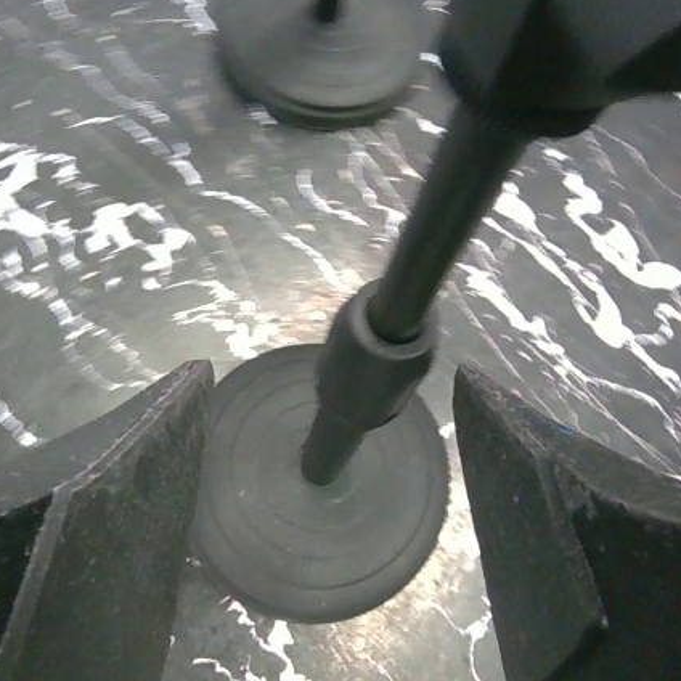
Along the gripper's pointing direction, the round-based stand at (x=322, y=76) lies ahead of the fingertips by 0.205 meters.
To line the gripper up with the round-based stand at (x=322, y=76), it needs to move 0.008 meters to the left.
